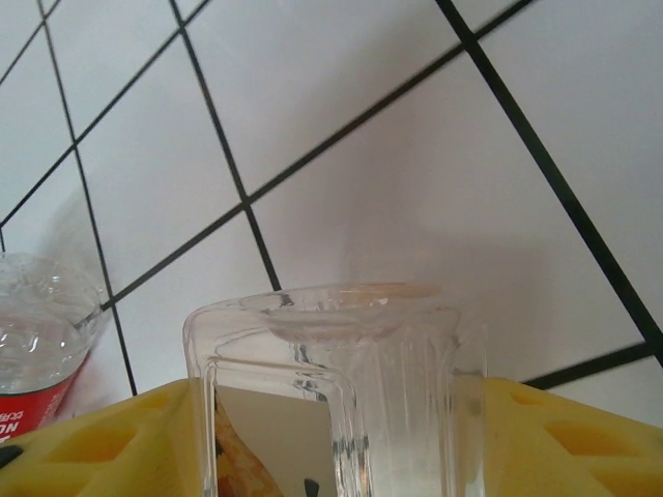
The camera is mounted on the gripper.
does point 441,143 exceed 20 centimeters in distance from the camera No
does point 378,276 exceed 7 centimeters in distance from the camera Yes
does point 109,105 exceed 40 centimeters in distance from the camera No
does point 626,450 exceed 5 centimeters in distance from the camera Yes
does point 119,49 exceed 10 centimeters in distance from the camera Yes
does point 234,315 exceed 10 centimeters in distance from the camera Yes
